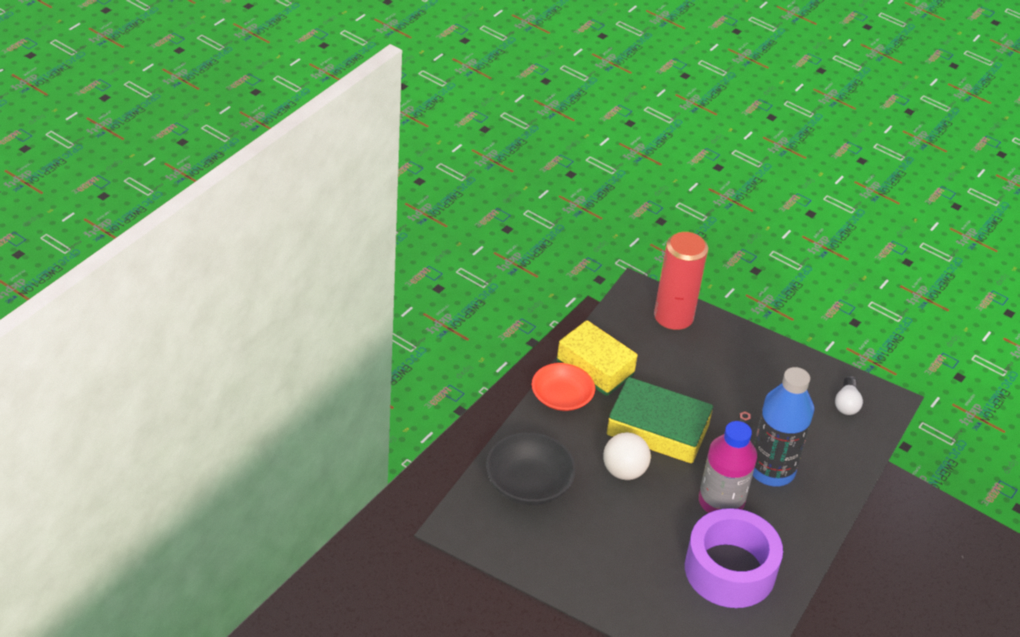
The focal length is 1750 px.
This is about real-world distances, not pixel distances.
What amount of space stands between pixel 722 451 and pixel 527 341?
1.33 meters

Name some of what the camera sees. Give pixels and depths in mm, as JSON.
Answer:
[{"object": "bowl", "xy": [563, 386], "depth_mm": 2228}, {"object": "bulb", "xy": [849, 397], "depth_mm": 2211}]

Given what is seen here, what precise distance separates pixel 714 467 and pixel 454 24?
221.5cm

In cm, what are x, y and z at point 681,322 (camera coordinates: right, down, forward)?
(22.6, 0.5, 230.6)

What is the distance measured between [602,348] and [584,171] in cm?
152.8

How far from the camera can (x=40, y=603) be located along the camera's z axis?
87.96 inches

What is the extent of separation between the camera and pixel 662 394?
218.6 cm

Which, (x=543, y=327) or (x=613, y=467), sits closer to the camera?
(x=613, y=467)

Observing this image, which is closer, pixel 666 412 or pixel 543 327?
pixel 666 412

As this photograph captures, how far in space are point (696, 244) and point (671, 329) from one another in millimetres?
133

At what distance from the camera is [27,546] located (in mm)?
2149

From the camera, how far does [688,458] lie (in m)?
2.15

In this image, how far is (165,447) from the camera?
230.8 centimetres

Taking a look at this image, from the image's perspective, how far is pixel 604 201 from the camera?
143.95 inches

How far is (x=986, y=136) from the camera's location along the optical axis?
3.90m

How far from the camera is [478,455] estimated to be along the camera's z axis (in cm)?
214.2

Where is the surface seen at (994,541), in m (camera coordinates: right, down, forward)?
(0.582, 0.268, 2.107)
